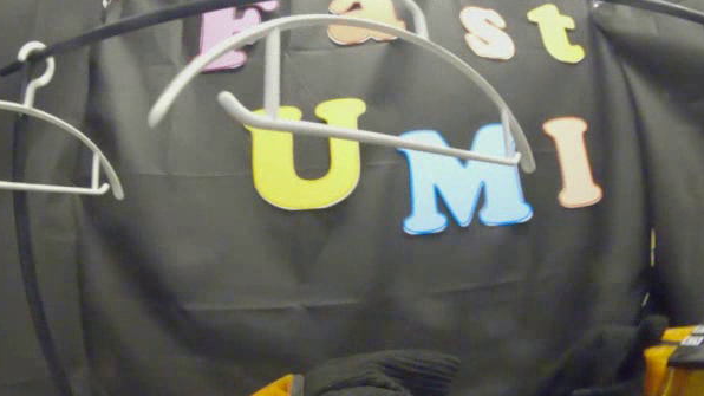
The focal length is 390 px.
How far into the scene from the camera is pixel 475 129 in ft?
3.088

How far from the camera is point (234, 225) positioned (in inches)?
35.19

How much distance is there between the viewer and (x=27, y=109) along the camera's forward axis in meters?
0.300

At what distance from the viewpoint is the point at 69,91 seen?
849mm

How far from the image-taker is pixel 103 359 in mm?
801

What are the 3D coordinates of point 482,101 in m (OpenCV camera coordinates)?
(0.363, -0.294, 0.962)

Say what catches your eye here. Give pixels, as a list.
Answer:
- black garment (380, 374)

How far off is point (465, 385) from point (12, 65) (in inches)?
43.69

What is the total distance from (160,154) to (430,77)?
790 millimetres

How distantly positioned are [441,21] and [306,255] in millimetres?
884

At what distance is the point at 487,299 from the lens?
2.714 feet

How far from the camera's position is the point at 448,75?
39.18 inches

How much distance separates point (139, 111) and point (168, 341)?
739 mm

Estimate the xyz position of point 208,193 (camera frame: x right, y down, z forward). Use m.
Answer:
(-0.363, -0.012, 0.908)

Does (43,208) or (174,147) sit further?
(174,147)

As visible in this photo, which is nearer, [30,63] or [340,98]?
[30,63]

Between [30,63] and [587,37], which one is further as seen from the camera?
[587,37]

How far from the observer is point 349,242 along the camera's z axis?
887 mm
